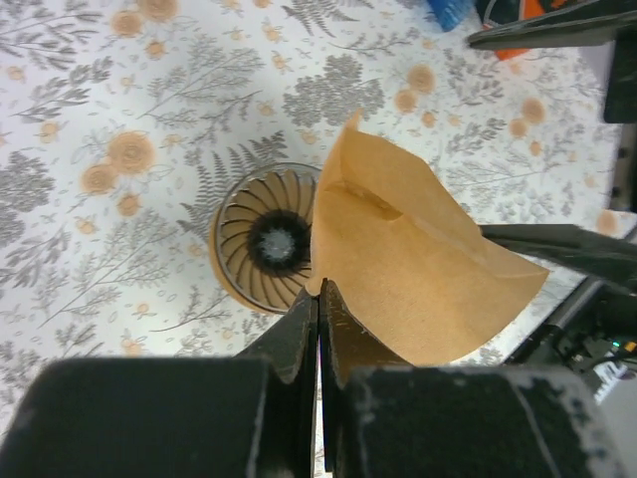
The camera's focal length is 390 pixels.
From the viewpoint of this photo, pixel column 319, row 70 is 0.47 m away.
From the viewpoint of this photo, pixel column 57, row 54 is 0.40 m away.
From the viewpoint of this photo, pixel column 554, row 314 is 0.54 m away.
